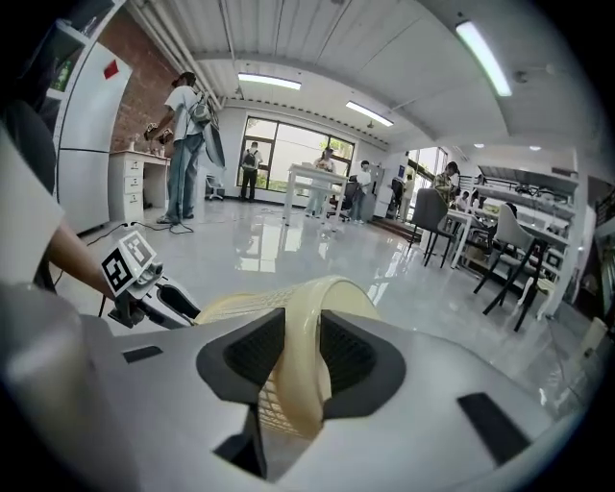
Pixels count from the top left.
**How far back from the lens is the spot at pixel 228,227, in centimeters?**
around 137.6 centimeters

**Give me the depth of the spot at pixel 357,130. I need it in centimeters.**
around 382.1 centimeters

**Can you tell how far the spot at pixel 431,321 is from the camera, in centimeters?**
around 53.8 centimeters

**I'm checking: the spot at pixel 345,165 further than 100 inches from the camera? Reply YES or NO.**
YES

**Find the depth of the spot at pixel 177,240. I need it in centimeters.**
around 84.6 centimeters

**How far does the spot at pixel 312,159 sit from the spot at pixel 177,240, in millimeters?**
around 4458 millimeters

